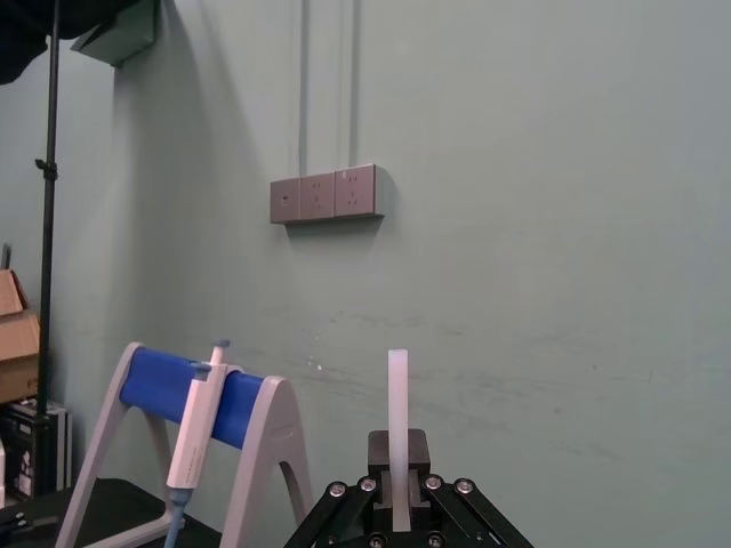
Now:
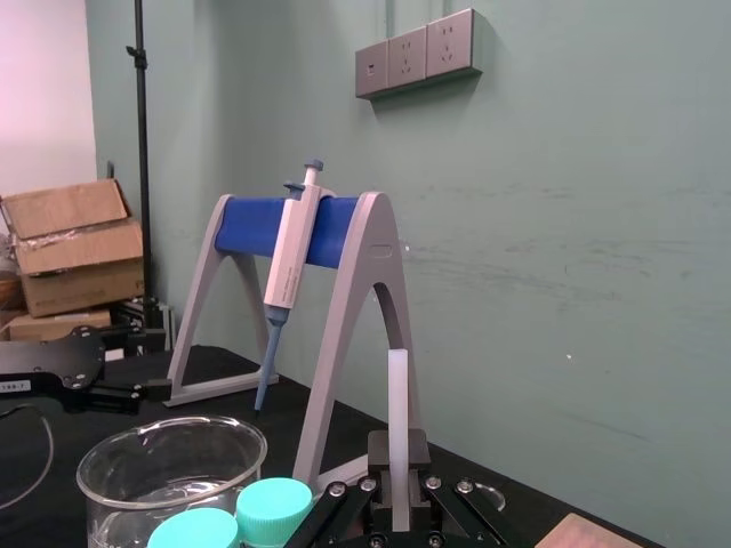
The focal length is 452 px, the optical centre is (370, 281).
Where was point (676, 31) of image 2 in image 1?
[534, 208]
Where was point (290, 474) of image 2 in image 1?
out of view
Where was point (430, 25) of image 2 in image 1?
[337, 171]
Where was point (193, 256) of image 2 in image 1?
[98, 355]
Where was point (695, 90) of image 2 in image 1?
[552, 257]
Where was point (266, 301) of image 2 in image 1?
[170, 483]
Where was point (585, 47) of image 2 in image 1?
[467, 208]
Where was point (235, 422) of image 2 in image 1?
out of view
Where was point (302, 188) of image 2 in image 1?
[208, 369]
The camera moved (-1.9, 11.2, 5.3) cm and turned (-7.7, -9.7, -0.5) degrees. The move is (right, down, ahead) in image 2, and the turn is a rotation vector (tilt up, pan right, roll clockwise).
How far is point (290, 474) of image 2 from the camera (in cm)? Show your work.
Match in image 1: out of view, so can't triangulate
Depth by eye ≈ 43.7 cm
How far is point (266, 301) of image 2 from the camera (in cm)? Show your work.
Match in image 1: (170, 483)
Lens distortion: small
With the camera's turn undone = (170, 483) rotated by (7.7, 9.7, 0.5) degrees = (262, 404)
Shift in y = 404 − 301 = 103 px
Pixels from centre = 404 − 281 = 123 px
Depth = (focal length × move down − pixels from centre × move ahead) ÷ shift = (452 × 11.2 − 123 × 5.3) ÷ 103 = (5062.4 − 651.9) ÷ 103 = 4410.5 ÷ 103 = 42.8 cm
